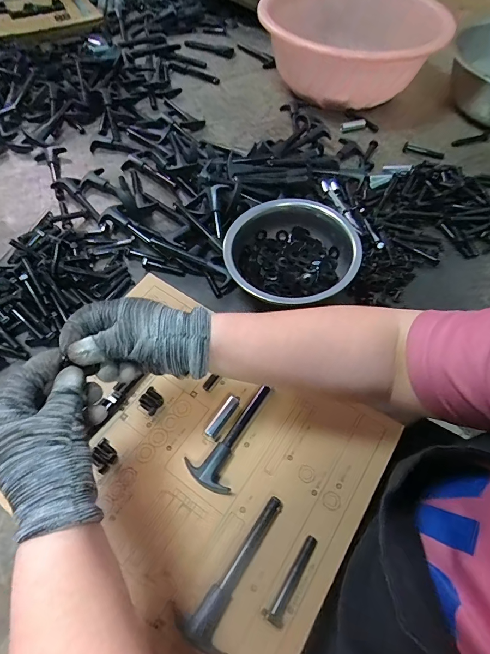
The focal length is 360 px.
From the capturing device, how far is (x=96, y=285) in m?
0.50

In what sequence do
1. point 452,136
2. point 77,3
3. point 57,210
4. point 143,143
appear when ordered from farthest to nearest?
point 77,3, point 452,136, point 143,143, point 57,210

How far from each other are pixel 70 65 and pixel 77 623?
1030 mm

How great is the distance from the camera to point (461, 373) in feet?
0.82

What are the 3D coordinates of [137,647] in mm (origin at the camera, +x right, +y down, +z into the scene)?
(-62, 185, 208)

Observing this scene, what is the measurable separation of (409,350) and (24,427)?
0.28 m

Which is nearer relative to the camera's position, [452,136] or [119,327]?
[119,327]

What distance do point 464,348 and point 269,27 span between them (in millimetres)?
716

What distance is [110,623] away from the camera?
204 millimetres

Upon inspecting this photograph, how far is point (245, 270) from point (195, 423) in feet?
0.75

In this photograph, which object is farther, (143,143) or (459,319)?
(143,143)

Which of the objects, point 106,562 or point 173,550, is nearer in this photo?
point 106,562

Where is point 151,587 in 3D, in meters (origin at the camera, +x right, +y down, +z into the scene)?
(-0.083, 0.231, 0.320)

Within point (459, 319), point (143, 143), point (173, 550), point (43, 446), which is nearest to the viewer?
point (43, 446)

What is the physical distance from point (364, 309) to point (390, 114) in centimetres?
67.1

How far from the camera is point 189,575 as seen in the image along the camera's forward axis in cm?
32.6

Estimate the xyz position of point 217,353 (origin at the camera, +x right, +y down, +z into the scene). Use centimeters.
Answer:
(-2.4, 2.3, 31.3)

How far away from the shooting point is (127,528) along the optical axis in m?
0.34

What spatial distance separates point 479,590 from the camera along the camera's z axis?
7.66 inches

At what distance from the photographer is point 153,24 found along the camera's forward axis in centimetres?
96.5

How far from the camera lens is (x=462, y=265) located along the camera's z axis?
1.822 ft

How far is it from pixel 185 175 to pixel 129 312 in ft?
1.34

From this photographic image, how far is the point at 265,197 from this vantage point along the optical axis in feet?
1.99
